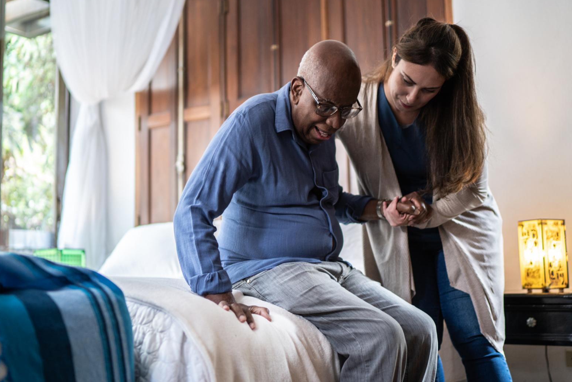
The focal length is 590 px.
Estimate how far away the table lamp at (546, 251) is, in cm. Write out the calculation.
Opposite edges: (541, 218), (545, 292)
Real span ≈ 29.7 cm
Apparent span = sqrt((545 - 541)^2 + (292 - 218)^2) = 74 px
Depth = focal length * real span / apparent span = 590 * 29.7 / 74 = 236.8 cm
